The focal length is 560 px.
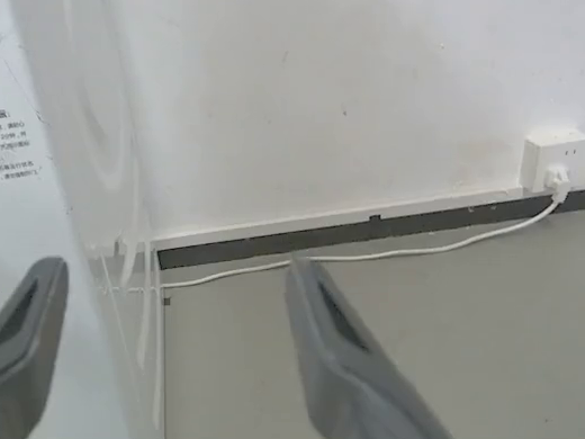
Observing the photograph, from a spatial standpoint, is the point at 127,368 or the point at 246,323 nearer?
the point at 127,368

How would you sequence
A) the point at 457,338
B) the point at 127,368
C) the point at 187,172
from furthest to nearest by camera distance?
the point at 187,172 > the point at 457,338 > the point at 127,368

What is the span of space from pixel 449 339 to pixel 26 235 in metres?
0.654

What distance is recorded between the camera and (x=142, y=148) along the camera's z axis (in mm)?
894

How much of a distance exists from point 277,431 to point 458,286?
39.8cm

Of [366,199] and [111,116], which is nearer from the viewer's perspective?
[111,116]

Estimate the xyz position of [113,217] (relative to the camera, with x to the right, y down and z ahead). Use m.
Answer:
(-0.173, -0.003, 0.517)

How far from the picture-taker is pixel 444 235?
105.6 cm

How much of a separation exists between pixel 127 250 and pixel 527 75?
2.329 ft

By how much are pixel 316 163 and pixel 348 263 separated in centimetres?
18.4

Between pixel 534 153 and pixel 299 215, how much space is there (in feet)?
1.294

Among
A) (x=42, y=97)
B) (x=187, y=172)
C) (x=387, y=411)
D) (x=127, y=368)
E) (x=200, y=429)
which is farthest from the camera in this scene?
(x=187, y=172)

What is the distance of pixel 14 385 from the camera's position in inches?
2.89

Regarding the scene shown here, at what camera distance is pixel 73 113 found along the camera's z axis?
0.398 metres

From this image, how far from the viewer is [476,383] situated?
30.48 inches

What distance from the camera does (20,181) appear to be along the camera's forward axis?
33.2 centimetres

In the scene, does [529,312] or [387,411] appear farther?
[529,312]

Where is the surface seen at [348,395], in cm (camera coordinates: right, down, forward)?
(0.8, 2.6, 8.6)

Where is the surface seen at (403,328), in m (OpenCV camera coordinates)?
(0.158, 0.161, 0.868)

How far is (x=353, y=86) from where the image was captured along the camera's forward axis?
3.003 ft

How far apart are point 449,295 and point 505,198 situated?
0.233 meters

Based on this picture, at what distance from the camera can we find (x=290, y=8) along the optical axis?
84.0 centimetres

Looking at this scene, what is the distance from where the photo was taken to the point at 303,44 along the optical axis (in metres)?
0.868
